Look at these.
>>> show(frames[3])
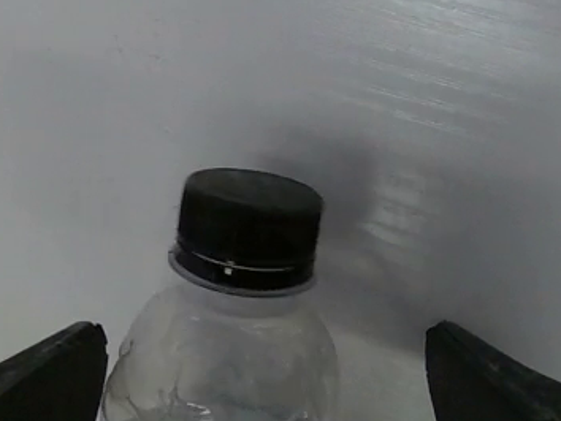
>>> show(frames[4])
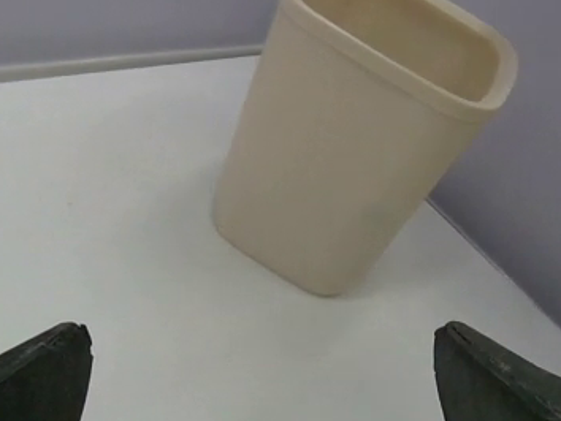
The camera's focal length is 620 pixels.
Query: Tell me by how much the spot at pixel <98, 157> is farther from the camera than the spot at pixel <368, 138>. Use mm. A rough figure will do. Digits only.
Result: 160
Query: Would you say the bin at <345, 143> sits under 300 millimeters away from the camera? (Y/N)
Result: N
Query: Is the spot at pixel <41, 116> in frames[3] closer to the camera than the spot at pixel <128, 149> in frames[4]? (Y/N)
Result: Y
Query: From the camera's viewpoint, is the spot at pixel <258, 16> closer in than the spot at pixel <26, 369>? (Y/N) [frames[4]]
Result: N
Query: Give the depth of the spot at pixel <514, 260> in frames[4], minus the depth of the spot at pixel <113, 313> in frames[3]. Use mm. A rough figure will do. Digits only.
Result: 661
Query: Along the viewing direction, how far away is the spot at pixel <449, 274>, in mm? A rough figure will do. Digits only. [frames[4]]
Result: 760
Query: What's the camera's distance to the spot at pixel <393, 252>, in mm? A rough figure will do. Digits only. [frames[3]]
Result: 146
